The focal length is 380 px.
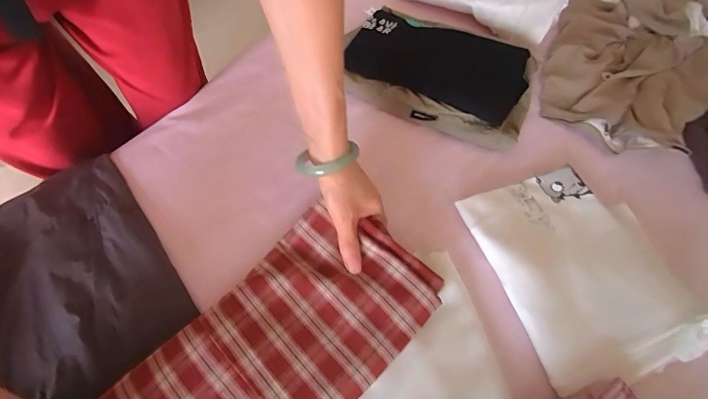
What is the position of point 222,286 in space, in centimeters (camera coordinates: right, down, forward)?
(-14.7, 9.6, 42.6)

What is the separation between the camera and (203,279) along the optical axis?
427mm

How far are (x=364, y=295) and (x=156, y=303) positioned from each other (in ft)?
0.719

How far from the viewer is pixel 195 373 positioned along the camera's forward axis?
34.4 centimetres

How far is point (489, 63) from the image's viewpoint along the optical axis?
56.2 cm

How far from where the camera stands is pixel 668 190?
496 mm

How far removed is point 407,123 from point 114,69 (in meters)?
0.400

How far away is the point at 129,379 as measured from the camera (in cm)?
34.8

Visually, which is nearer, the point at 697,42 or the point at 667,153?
the point at 667,153

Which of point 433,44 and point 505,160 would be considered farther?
point 433,44

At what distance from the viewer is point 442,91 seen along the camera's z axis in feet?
1.832

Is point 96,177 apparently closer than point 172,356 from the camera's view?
No

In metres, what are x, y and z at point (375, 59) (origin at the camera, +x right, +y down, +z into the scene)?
(0.033, -0.217, 0.588)

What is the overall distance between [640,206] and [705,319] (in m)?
0.149

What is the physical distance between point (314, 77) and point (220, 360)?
270 mm

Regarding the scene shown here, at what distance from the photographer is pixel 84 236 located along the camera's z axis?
42.2cm

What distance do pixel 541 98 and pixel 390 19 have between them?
257mm

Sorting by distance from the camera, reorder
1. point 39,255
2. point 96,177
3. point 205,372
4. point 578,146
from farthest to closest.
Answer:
point 578,146 → point 96,177 → point 39,255 → point 205,372

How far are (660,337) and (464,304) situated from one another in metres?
0.184

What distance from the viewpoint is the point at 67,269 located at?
1.306 feet

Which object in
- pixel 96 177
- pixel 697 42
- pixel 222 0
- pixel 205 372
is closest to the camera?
pixel 205 372

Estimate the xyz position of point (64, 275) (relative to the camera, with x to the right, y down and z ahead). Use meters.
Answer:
(-0.304, 0.080, 0.396)

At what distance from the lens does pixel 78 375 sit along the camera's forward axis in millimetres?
367
